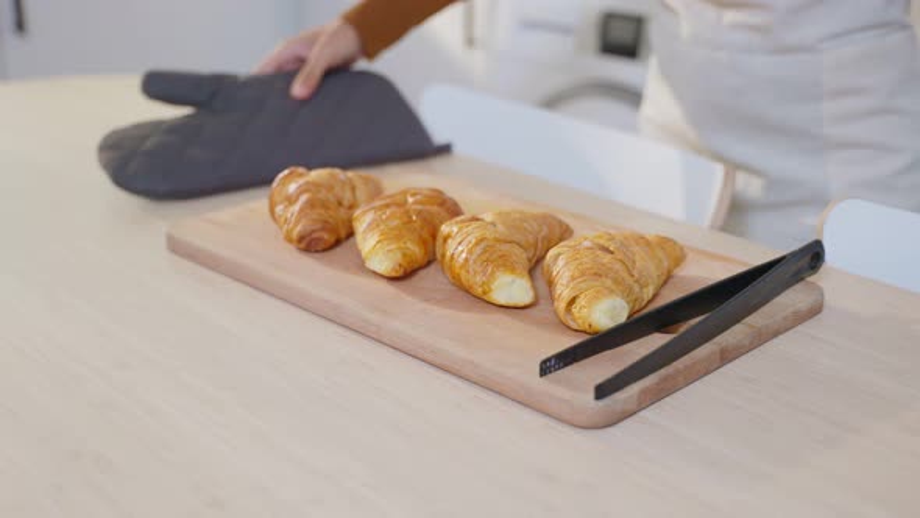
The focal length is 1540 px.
Does the chair backrest at pixel (x=580, y=153) appear closer to the camera than the wooden cutting board in this picture? Format: JSON
Answer: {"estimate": false}
the camera and the golden brown croissant at pixel (x=607, y=276) less than 50 cm apart? Format: JSON
Answer: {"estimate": false}
How far from the camera would you say the baked croissant at pixel (x=498, y=253) is? Give it in cm. Roughly is fine. Format: JSON
Answer: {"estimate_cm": 109}
Depth reading at the gray oven mitt? Give it in cm. Roughly is fine. Format: JSON
Answer: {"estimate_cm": 147}
